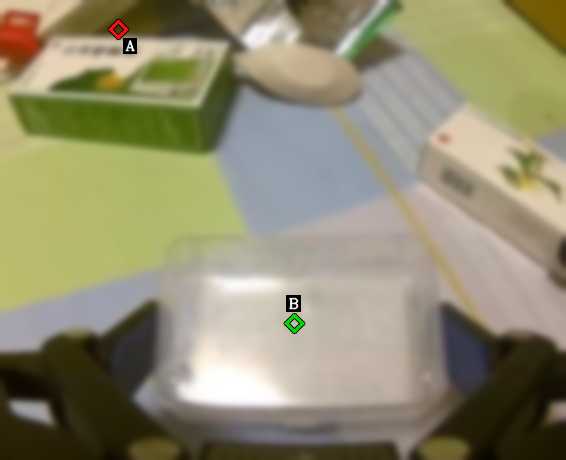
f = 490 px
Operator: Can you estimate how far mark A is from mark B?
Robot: roughly 25.0 centimetres
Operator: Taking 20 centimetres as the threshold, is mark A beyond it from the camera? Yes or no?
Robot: yes
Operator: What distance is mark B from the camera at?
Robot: roughly 13.8 centimetres
